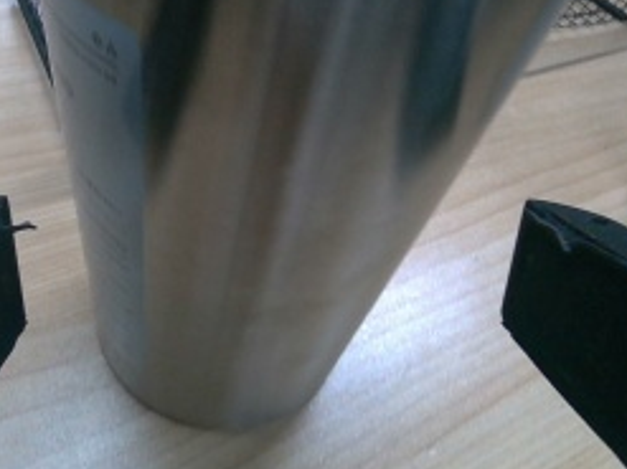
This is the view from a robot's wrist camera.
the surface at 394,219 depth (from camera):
11 centimeters
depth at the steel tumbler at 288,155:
9 centimeters
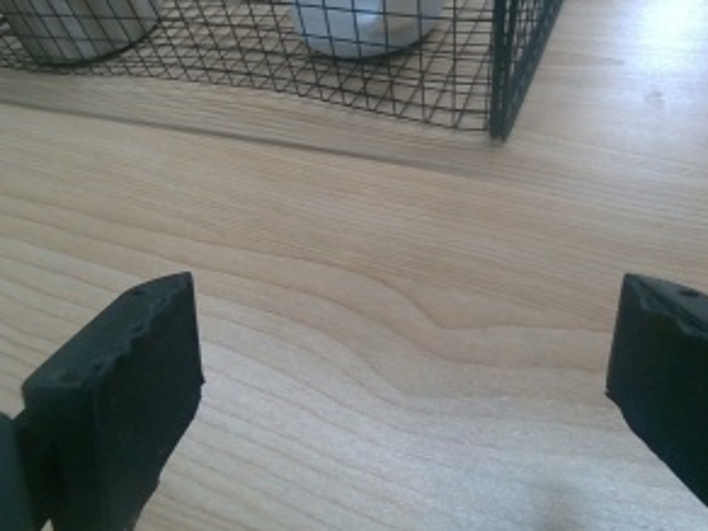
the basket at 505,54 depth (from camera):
19 centimeters
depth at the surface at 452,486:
14 centimeters
